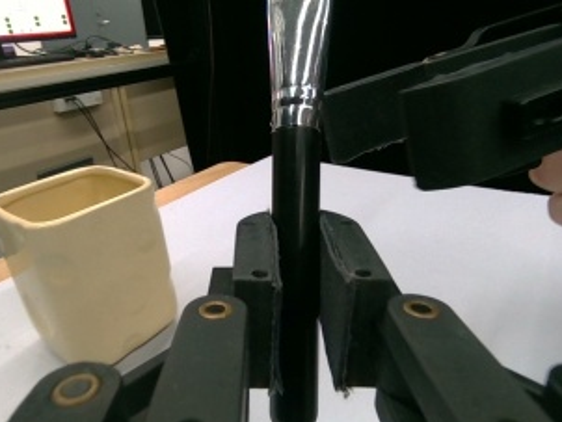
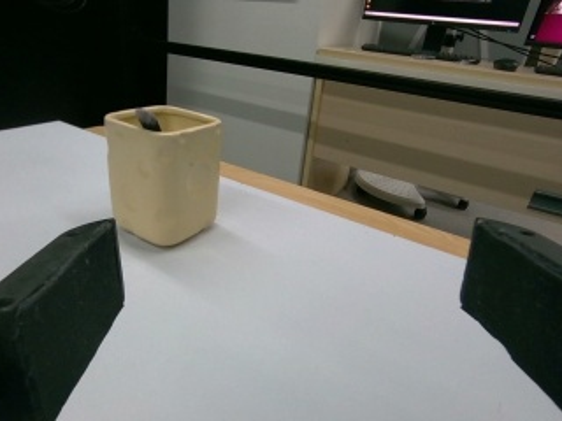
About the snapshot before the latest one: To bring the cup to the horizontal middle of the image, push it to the right.
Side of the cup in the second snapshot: left.
